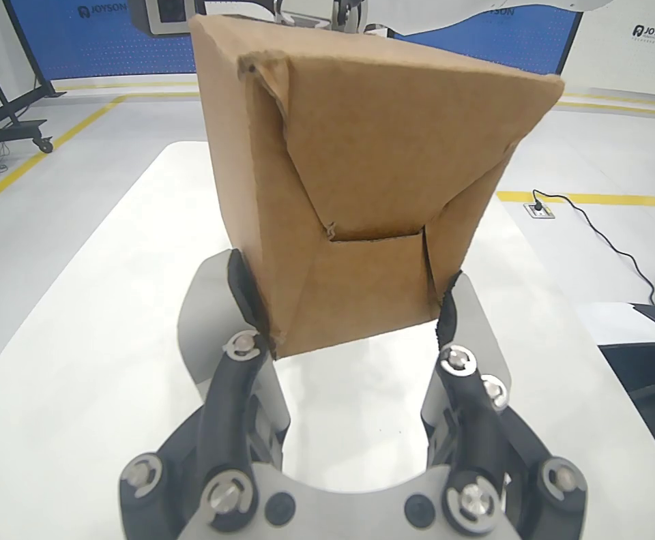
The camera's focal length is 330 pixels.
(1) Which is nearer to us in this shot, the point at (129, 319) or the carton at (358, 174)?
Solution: the carton at (358, 174)
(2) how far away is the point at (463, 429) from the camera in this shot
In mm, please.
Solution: 70 mm
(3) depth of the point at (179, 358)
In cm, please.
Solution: 31.3 cm
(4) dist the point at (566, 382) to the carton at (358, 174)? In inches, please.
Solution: 13.2 in
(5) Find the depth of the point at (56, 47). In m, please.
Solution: 2.662 m
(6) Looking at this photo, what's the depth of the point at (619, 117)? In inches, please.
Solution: 98.7 in
